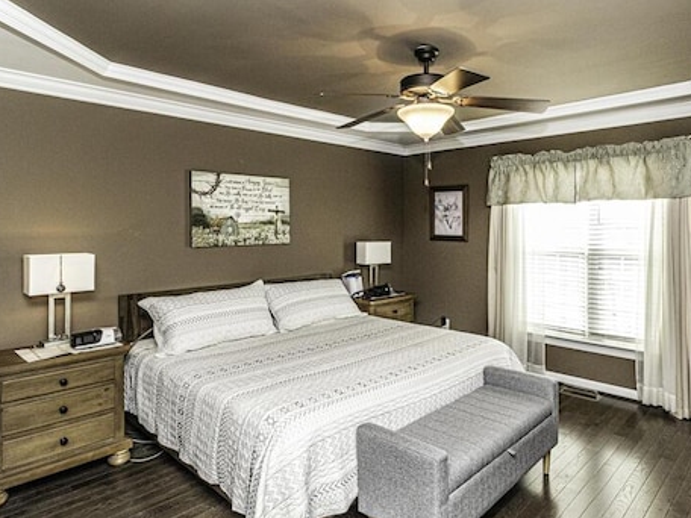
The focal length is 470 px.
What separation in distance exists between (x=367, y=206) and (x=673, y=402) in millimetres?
3448

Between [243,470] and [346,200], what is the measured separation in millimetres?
3326

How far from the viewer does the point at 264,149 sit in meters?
4.48

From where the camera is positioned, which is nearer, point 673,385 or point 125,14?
point 125,14

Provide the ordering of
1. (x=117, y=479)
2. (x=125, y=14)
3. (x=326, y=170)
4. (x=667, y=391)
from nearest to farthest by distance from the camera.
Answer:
(x=125, y=14)
(x=117, y=479)
(x=667, y=391)
(x=326, y=170)

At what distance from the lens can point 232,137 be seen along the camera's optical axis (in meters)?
4.27

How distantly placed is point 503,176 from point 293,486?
3633 mm

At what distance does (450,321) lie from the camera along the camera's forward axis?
5.38 metres

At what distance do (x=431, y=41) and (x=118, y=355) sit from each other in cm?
271

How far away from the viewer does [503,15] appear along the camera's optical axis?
2293 millimetres

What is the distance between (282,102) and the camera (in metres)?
4.06

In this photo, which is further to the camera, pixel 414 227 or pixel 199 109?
pixel 414 227

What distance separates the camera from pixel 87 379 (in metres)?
3.10

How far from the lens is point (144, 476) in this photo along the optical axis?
315cm

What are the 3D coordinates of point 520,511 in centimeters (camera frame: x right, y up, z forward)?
(96, -138, 257)

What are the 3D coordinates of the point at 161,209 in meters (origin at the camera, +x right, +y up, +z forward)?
(-1.43, 0.40, 3.92)

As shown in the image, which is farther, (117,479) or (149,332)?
(149,332)

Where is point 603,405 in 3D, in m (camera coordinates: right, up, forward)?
(2.25, -1.27, 3.97)

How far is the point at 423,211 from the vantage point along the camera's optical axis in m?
5.56

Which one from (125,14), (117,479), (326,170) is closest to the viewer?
(125,14)

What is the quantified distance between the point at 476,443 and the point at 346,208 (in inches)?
129

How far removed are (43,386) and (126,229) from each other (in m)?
1.25

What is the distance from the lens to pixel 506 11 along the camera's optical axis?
2.24 metres
